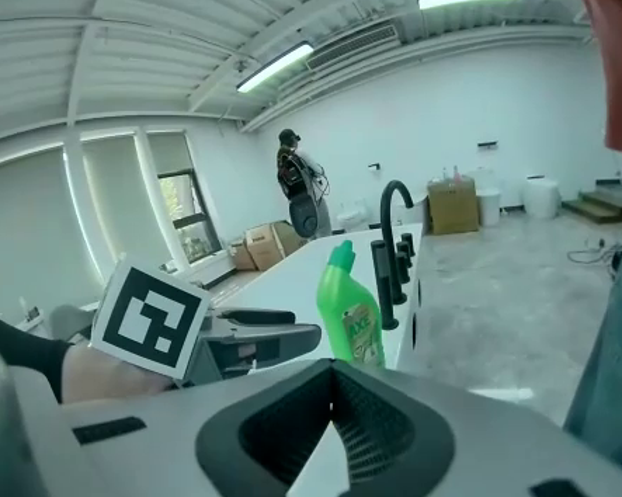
Prompt: Would you say the bottle located at (350, 310) is behind the spot at (204, 89), depth-wise, from the camera's view? (Y/N)
Response: N

Prompt: Is the spot at (486, 298) in excess of 0.5 m from the lens? (Y/N)
Response: Y

Prompt: Is the spot at (136, 275) further back in the scene than the spot at (485, 139)? (Y/N)
Response: N

